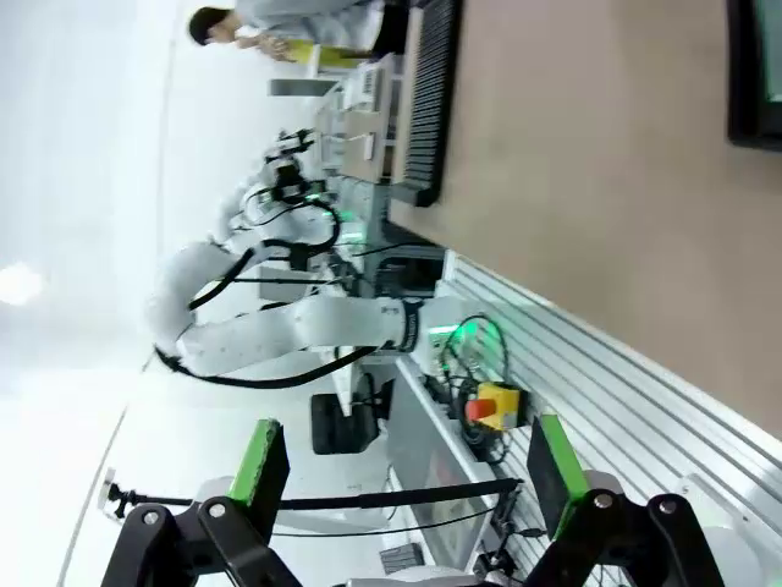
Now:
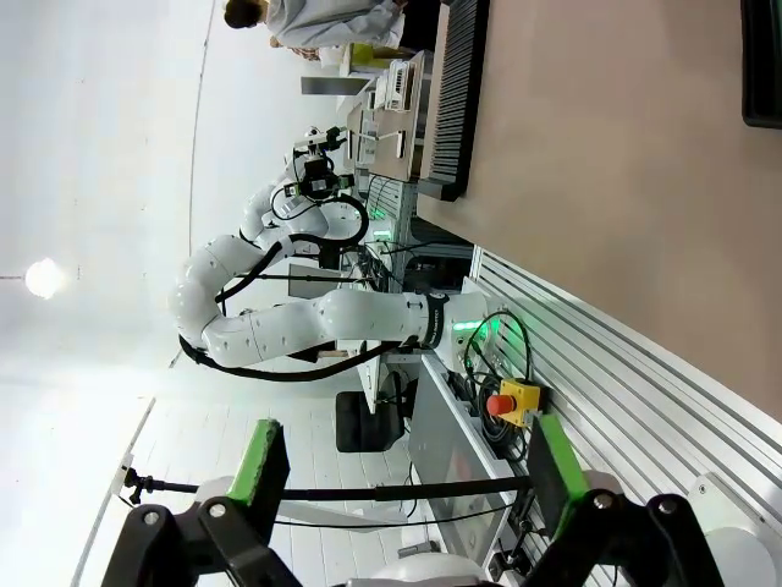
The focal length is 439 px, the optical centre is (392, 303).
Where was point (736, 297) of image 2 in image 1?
[716, 310]
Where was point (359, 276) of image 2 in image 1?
[330, 278]
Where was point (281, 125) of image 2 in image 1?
[249, 126]
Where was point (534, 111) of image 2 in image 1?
[510, 119]
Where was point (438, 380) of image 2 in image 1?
[414, 383]
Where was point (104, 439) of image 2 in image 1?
[80, 449]
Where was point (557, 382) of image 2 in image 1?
[535, 385]
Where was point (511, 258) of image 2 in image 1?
[486, 264]
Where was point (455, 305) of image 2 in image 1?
[430, 309]
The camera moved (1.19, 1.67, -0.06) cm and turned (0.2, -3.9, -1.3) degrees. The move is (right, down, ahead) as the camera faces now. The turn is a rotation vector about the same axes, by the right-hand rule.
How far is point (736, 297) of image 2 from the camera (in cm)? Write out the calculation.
In image 1: (716, 310)
Lens distortion: too large to triangulate
Estimated depth ≈ 26.0 cm
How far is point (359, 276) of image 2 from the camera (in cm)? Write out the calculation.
In image 1: (330, 278)
Lens distortion: small
With the camera's turn undone = (330, 278) rotated by (-0.2, 3.9, 1.3) degrees = (361, 279)
Parallax in y = 279 − 276 = 3 px, too small to triangulate
Estimated depth ≈ 271.7 cm
